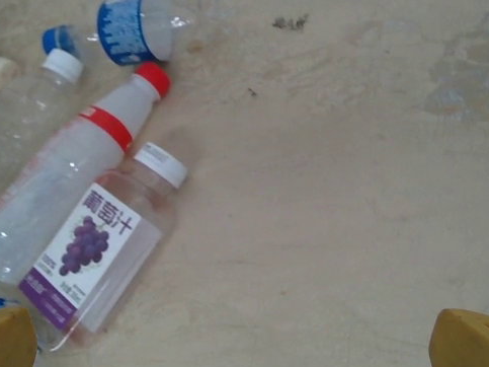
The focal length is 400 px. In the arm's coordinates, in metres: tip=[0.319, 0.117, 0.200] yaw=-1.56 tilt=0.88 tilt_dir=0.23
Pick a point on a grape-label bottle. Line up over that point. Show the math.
Grape-label bottle: at (123, 216)
Where the gripper would land: (308, 339)
Offset right in the picture ≈ -0.117 m
Offset up in the picture ≈ 0.079 m
Picture right, in the arm's axes = (cos(yaw), sin(yaw)) = (cos(-1.56), sin(-1.56)) = (0.011, -1.000)
Picture up, in the arm's axes = (-sin(yaw), cos(yaw)) = (1.000, 0.011)
Move = offset right × picture right + offset up × picture up = -0.117 × (0.011, -1.000) + 0.079 × (1.000, 0.011) = (0.078, 0.118) m
Target = tip + move = (0.319, 0.117) + (0.078, 0.118) = (0.397, 0.235) m
Length of the move = √(0.078² + 0.118²) = 0.141 m
Lined up to begin with (within 0.02 m)? 0.141 ≥ 0.02, so no
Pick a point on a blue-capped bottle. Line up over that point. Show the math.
Blue-capped bottle: at (154, 24)
Where the gripper would land: (308, 339)
Offset right in the picture ≈ -0.100 m
Offset up in the picture ≈ 0.238 m
Picture right, in the arm's axes = (cos(yaw), sin(yaw)) = (cos(-1.56), sin(-1.56)) = (0.011, -1.000)
Picture up, in the arm's axes = (-sin(yaw), cos(yaw)) = (1.000, 0.011)
Move = offset right × picture right + offset up × picture up = -0.100 × (0.011, -1.000) + 0.238 × (1.000, 0.011) = (0.237, 0.103) m
Target = tip + move = (0.319, 0.117) + (0.237, 0.103) = (0.556, 0.220) m
Length of the move = √(0.237² + 0.103²) = 0.258 m
Lined up to begin with (within 0.02 m)? 0.258 ≥ 0.02, so no
